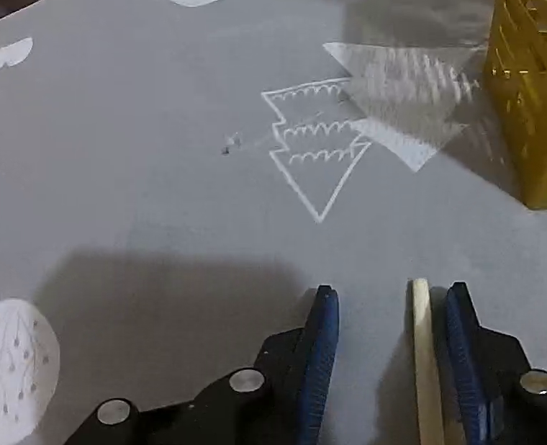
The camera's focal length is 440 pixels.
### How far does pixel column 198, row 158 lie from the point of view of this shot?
16.6 cm

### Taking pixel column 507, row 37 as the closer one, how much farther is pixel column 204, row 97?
5.1 cm

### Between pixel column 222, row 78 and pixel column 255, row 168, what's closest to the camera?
Pixel column 255, row 168

